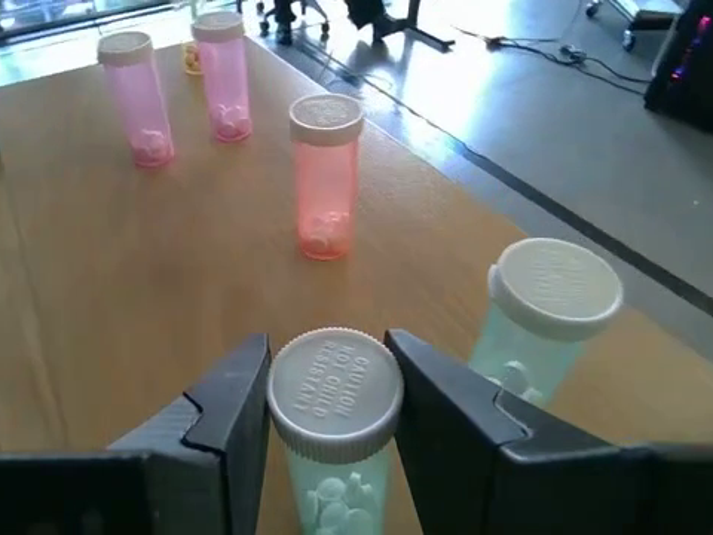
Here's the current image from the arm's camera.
Looking at the pale green bottle @ x=333, y=431 and the small shelf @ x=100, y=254, what sits nearer the lens is the pale green bottle.
The object referred to as the red-orange bottle @ x=321, y=177 is roughly 6.5cm long.
Measured from the camera, the red-orange bottle @ x=321, y=177 is 17.4cm away.
The physical width of the red-orange bottle @ x=321, y=177 comes out to 2.2cm.
